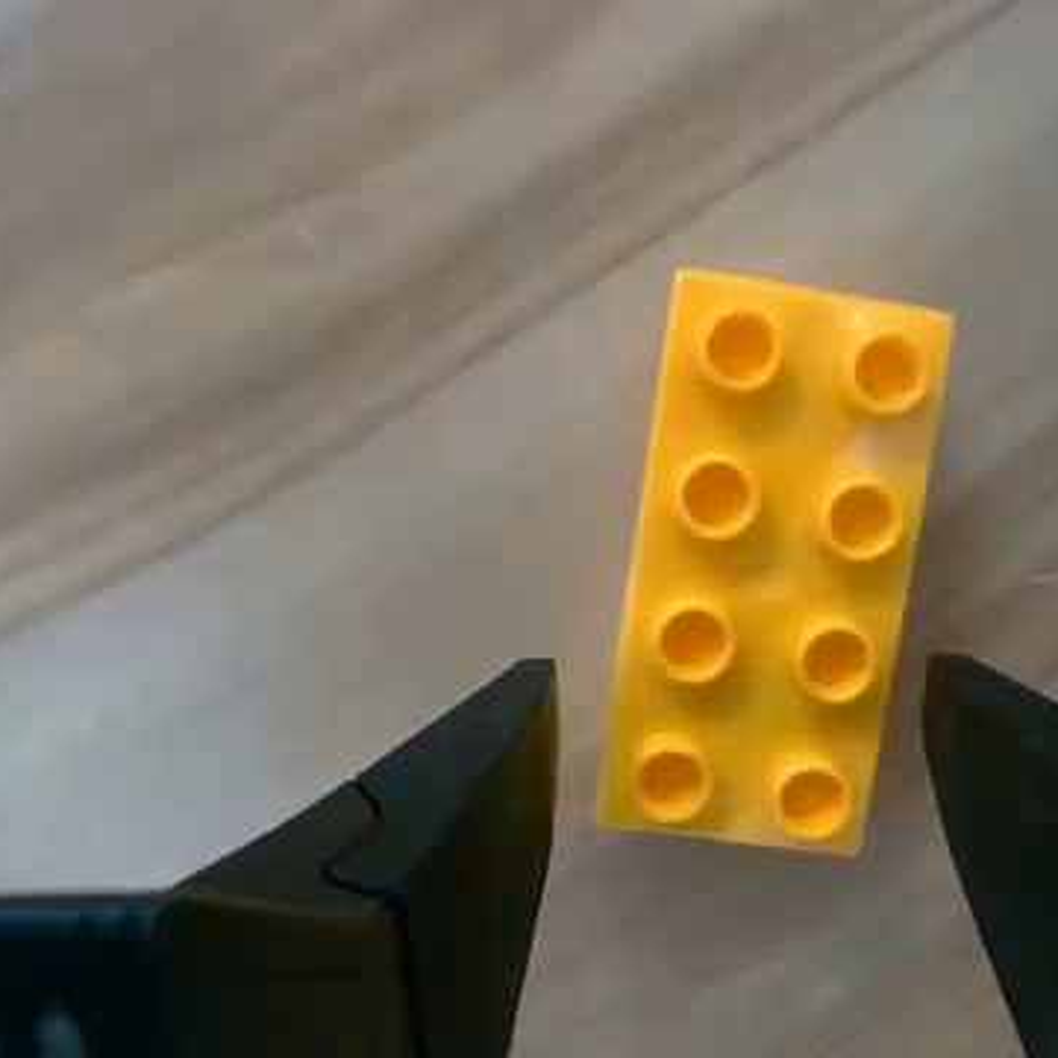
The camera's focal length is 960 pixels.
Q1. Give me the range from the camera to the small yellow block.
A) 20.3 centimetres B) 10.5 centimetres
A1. B) 10.5 centimetres

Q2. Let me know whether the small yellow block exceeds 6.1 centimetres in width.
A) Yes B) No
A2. B) No

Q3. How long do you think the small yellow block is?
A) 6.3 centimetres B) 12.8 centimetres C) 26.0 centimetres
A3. A) 6.3 centimetres

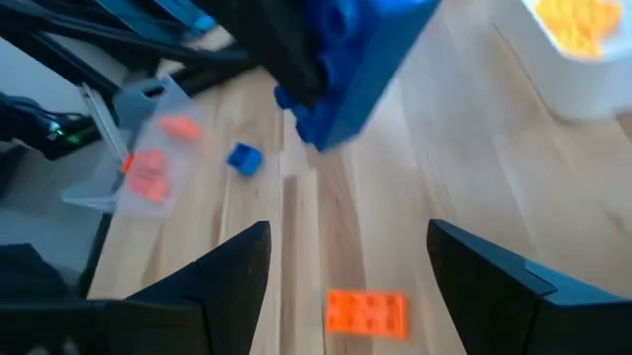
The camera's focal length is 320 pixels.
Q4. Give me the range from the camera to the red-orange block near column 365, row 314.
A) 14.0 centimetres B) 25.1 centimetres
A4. B) 25.1 centimetres

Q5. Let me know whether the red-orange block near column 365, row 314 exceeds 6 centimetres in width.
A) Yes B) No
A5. B) No

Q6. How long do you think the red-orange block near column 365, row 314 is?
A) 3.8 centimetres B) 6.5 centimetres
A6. B) 6.5 centimetres

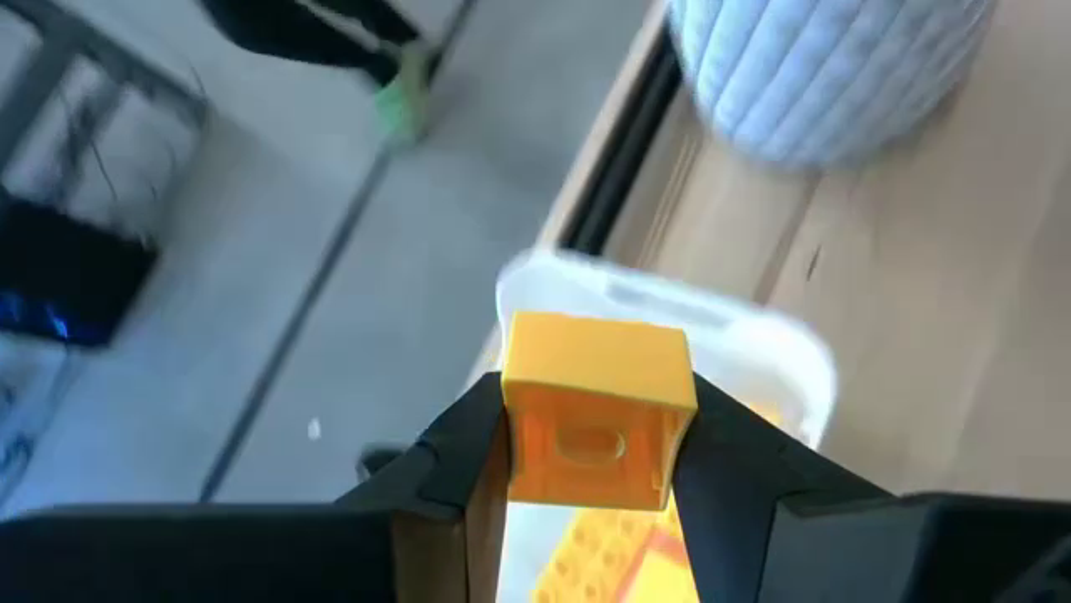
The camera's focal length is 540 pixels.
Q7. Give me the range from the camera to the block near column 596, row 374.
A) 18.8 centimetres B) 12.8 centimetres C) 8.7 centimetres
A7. C) 8.7 centimetres

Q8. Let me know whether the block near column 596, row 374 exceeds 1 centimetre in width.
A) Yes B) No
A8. A) Yes

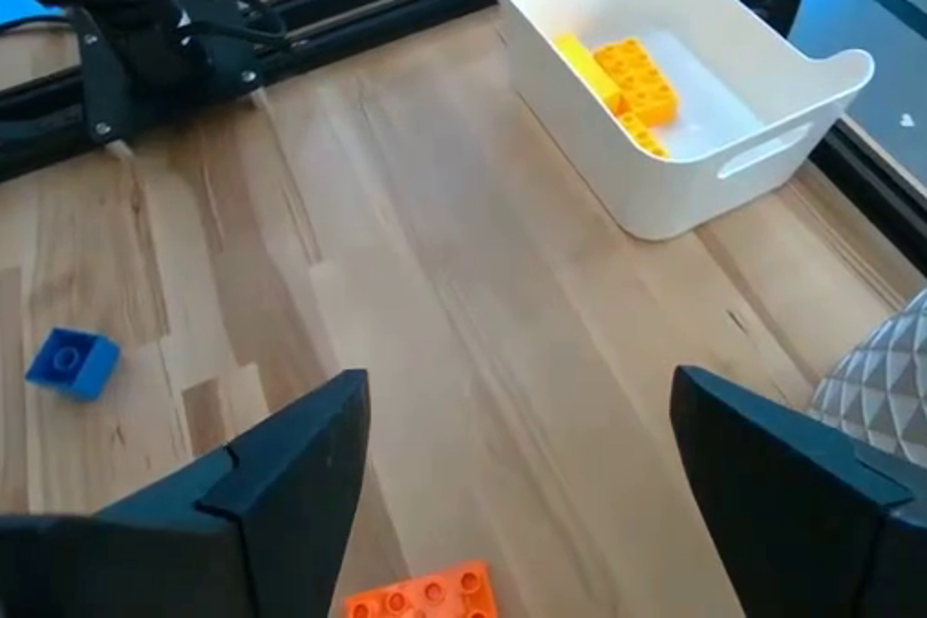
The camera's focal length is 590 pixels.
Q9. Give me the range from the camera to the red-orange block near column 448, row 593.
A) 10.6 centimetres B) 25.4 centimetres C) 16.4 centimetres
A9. B) 25.4 centimetres

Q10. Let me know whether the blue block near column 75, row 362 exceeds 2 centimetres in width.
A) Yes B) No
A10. A) Yes

